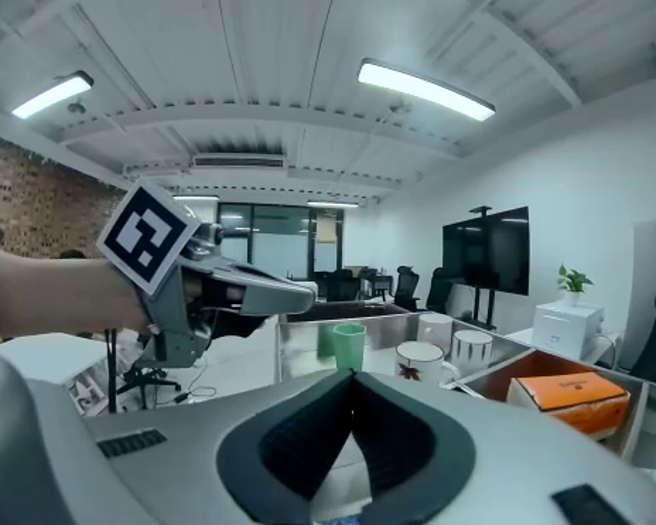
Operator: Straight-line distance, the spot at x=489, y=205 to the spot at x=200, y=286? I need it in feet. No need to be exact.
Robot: Around 9 feet.
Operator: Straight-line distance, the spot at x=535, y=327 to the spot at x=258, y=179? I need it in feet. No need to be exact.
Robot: Around 15 feet.
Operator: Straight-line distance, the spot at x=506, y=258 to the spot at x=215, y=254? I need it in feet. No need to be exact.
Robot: Around 7 feet.
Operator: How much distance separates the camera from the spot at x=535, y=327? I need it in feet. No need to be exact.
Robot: It's 3 feet away.
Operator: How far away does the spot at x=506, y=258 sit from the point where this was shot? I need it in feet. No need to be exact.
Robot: Looks like 5 feet.
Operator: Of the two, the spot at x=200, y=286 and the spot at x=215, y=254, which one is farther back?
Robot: I'd go with the spot at x=215, y=254.
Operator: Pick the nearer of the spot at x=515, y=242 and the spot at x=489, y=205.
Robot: Going with the spot at x=515, y=242.
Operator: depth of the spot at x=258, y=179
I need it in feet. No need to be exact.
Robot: Estimated at 13 feet.
